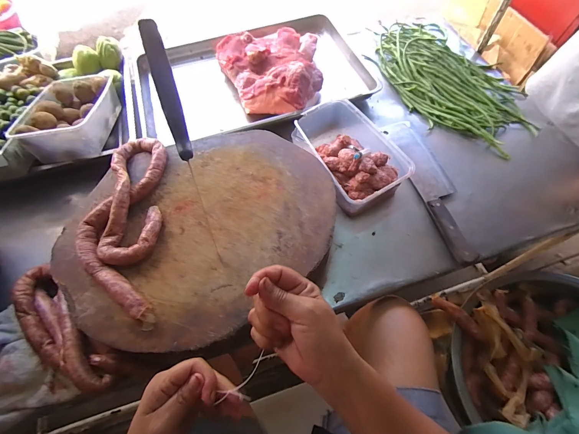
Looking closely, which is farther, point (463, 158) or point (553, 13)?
point (553, 13)

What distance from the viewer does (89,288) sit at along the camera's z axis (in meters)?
0.458

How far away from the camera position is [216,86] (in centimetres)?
84.7

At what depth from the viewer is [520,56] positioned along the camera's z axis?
4.194 feet

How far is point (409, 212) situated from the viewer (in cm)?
60.8

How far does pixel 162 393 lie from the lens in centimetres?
29.6

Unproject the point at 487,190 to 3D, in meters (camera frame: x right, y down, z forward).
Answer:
(0.412, -0.055, 0.624)

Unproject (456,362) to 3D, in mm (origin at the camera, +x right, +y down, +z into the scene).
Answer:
(335, 293, 601)

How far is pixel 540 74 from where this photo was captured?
0.840 meters

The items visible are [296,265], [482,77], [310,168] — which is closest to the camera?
[296,265]

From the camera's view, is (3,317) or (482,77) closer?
(3,317)

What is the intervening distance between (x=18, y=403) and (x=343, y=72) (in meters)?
0.952

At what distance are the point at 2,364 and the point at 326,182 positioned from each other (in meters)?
0.591

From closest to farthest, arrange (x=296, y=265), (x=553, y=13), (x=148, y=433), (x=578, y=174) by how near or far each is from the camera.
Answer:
(x=148, y=433) → (x=296, y=265) → (x=578, y=174) → (x=553, y=13)

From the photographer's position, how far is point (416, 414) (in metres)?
0.299

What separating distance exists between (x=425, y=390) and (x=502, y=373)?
27.1cm

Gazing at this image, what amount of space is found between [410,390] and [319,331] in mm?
298

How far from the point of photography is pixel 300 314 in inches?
11.24

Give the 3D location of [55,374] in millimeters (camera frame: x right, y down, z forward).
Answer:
(-371, 250, 475)

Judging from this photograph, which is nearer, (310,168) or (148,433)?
(148,433)

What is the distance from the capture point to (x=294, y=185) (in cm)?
54.5

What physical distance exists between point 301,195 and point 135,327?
0.328 meters

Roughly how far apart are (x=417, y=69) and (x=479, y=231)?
45.6 cm
